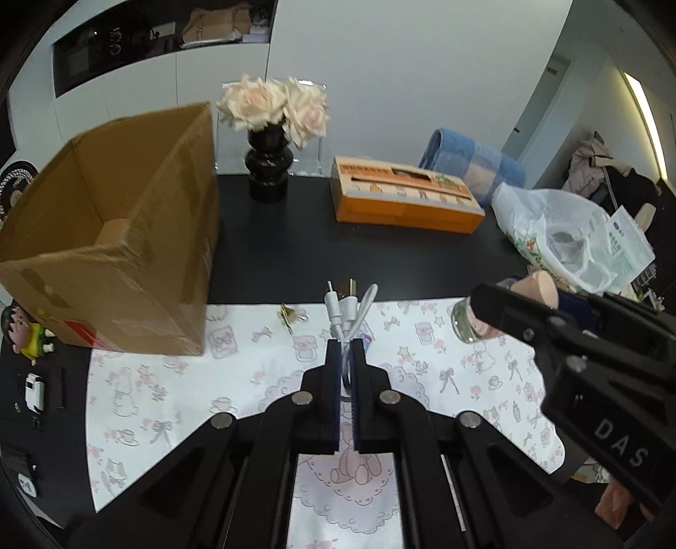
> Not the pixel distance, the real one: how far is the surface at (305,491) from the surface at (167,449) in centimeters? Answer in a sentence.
Measured point to point, the surface at (305,491) and the surface at (167,449) are 17.9 cm apart.
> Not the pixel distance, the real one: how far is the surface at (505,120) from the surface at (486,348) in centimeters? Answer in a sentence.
Measured point to point, the surface at (505,120) and the surface at (486,348) are 151.1 cm apart.
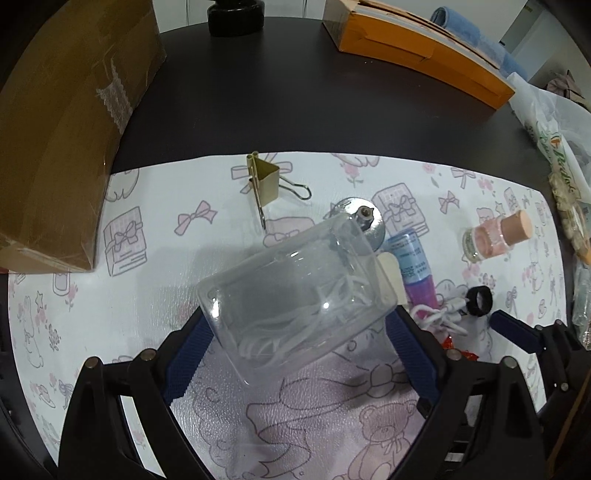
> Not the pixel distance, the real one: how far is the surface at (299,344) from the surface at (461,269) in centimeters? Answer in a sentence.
Measured point to point, the surface at (299,344) and the surface at (461,269) are 13.7 cm apart.
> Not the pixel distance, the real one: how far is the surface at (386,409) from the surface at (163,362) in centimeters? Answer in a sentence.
Measured point to point, the surface at (386,409) and the surface at (163,362) are 13.2 cm apart.
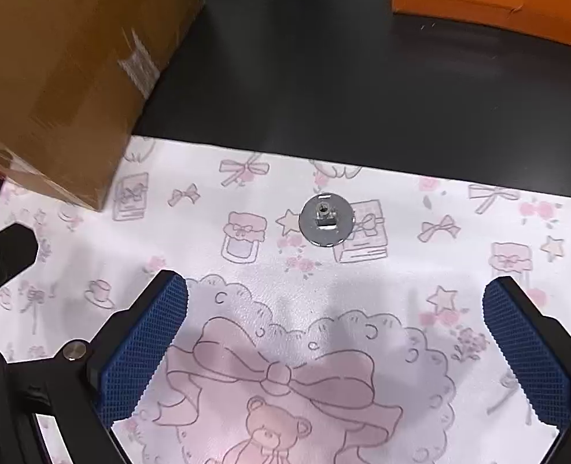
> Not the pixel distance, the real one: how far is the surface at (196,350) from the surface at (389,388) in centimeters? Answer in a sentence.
Measured point to point, the surface at (196,350) and the surface at (389,388) are 13.1 cm apart.
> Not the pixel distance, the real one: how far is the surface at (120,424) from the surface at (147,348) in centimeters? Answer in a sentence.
Measured point to point, the surface at (120,424) and the surface at (147,348) are 21.0 cm apart.
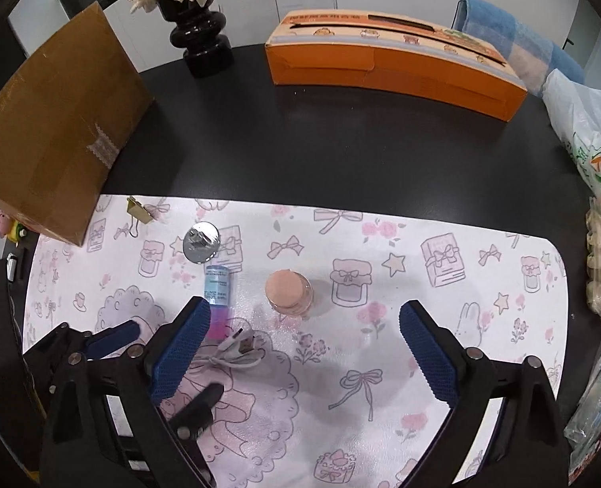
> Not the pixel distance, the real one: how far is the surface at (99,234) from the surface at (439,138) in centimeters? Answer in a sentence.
Measured point to point, the surface at (99,234) and the surface at (439,138) are 41.6 cm apart.
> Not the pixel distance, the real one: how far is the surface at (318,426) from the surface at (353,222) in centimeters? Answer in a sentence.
Measured point to point, the surface at (318,426) and the surface at (353,222) are 16.7 cm apart.
